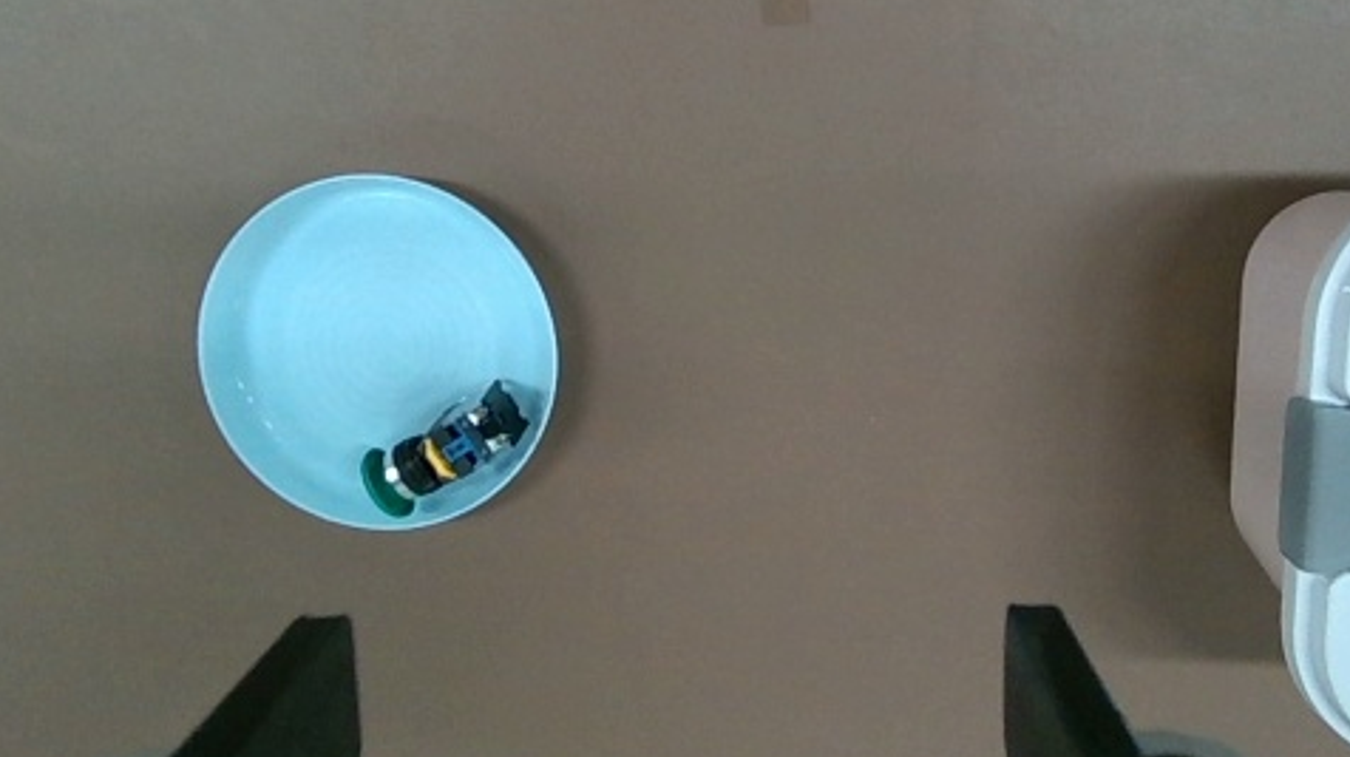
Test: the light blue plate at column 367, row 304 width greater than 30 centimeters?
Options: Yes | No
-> No
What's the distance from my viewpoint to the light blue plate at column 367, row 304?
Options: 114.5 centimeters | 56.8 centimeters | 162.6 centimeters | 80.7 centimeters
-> 56.8 centimeters
